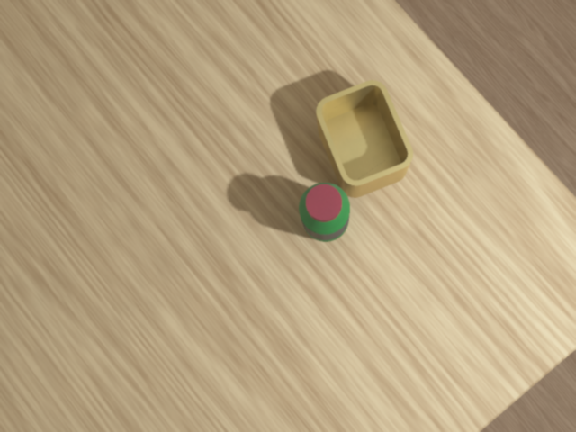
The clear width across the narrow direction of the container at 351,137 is 57 mm.
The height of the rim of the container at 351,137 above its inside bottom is 59 mm.
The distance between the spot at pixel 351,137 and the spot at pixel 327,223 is 123 mm.
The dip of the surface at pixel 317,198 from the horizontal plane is 0 degrees.
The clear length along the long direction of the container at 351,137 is 76 mm.
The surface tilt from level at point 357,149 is 0 degrees.
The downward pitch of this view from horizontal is 81 degrees.
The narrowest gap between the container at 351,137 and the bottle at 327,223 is 8 mm.
